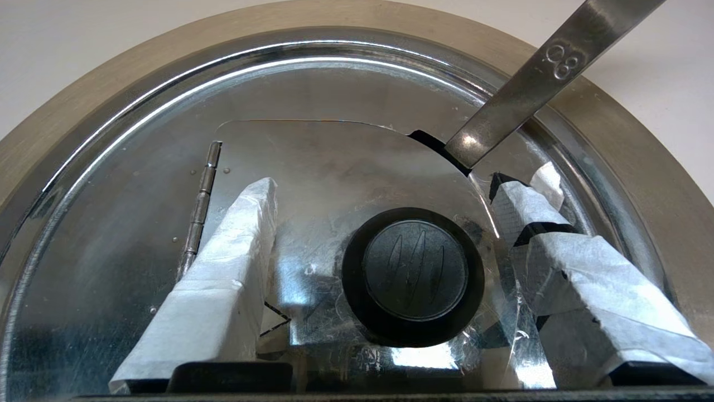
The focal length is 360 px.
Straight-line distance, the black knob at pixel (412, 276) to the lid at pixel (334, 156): 4.5 centimetres.
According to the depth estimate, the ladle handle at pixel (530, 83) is 12.6 centimetres from the camera.
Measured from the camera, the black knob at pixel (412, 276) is 11.1 centimetres away.
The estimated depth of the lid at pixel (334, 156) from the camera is 11.5 centimetres.
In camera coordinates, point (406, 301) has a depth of 10.8 centimetres.
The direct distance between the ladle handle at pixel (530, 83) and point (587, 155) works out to 4.3 centimetres.
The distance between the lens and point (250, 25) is 17.4 centimetres.
